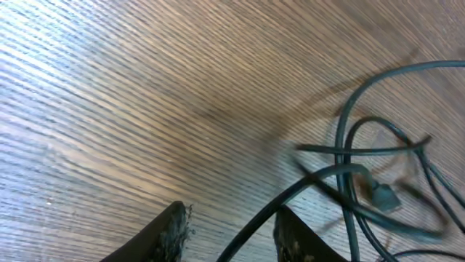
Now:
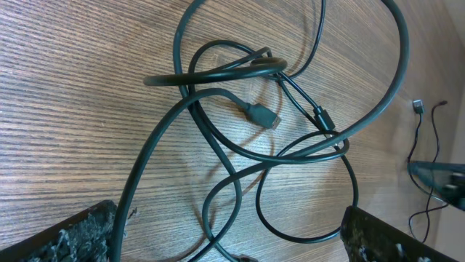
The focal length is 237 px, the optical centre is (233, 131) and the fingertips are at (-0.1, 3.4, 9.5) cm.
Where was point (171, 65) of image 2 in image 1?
[336, 130]
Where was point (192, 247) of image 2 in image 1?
out of view
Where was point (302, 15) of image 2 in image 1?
out of view
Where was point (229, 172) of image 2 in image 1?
[351, 252]
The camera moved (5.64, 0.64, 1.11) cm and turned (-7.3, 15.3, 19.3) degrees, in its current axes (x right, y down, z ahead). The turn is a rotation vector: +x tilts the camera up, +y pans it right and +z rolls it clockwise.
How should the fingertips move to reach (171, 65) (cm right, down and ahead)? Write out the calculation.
Match in image 1: (336, 130)
Lens distortion: small
Without the rotation = (336, 130) rotated by (7.3, -15.3, -19.3) degrees = (259, 79)
Disparity in x = 259 − 171 = 88 px
Pixels from centre = 259 − 233 = 26 px
Depth = (focal length × move right − pixels from centre × move ahead) ÷ disparity = (237 × 5.64 − 26 × 1.11) ÷ 88 = (1336.68 − 28.86) ÷ 88 = 1307.82 ÷ 88 = 14.9 cm
Right of the camera = (x − centre x) × depth ÷ focal length = (171 − 233) × 14.9 ÷ 237 = -3.9 cm
Down from the camera = (y − centre y) × depth ÷ focal length = (65 − 131) × 14.9 ÷ 237 = -4.1 cm
Offset = (right, down, depth) − fingertips = (-3.9, -4.1, 14.9) − (-0.1, 3.4, 9.5) = (-3.8, -7.5, 5.4) cm
If I closed now, would that point be between the fingertips? no
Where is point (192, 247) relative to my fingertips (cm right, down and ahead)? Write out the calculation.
Match in image 1: out of view, so can't triangulate
Depth by eye ≈ 17.2 cm
Right of the camera = (x − centre x) × depth ÷ focal length = (192 − 233) × 17.2 ÷ 237 = -3.0 cm
Down from the camera = (y − centre y) × depth ÷ focal length = (247 − 131) × 17.2 ÷ 237 = 8.4 cm
Offset = (right, down, depth) − fingertips = (-3.0, 8.4, 17.2) − (-0.1, 3.4, 9.5) = (-2.9, 5.0, 7.7) cm
If I closed now, would that point be between the fingertips? no
